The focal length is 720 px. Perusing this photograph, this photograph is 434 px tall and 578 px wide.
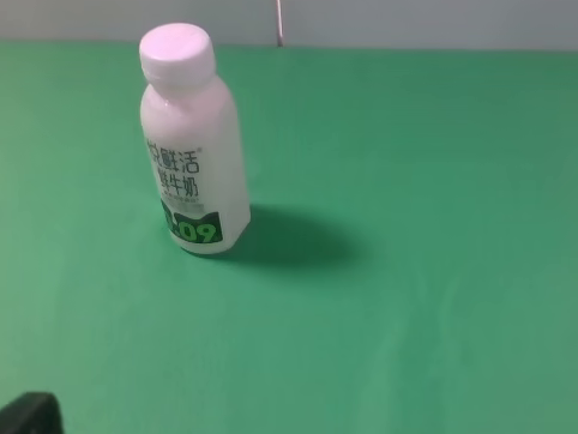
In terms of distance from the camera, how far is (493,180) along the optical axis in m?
0.543

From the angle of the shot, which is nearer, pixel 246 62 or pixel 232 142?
pixel 232 142

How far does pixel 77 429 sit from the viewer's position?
41.2cm

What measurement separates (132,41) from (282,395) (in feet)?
1.392

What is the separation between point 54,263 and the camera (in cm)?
50.7

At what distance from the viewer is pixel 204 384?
42.9cm

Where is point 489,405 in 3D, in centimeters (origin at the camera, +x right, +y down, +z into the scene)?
(11.4, 10.7, 40.7)

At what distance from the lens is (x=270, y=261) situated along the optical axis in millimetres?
496

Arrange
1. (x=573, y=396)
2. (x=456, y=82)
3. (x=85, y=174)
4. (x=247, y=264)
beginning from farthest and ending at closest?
(x=456, y=82), (x=85, y=174), (x=247, y=264), (x=573, y=396)

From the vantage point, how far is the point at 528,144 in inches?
22.49

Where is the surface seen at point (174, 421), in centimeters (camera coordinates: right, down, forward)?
(-6.5, 11.6, 41.2)

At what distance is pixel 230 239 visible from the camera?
503 millimetres

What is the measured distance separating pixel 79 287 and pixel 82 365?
0.064 m

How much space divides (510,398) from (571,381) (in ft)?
0.126

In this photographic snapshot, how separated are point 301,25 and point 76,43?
22.1cm

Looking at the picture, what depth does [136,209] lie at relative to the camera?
0.542 meters

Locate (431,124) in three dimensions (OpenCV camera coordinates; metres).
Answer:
(0.118, -0.077, 0.598)

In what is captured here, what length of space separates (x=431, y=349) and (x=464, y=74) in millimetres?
302

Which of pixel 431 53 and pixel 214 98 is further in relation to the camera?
pixel 431 53

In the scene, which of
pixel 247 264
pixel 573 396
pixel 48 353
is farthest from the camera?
pixel 247 264

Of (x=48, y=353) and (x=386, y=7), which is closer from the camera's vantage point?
(x=48, y=353)

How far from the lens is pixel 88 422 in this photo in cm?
41.4

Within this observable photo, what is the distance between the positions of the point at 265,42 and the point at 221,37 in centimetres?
4.2
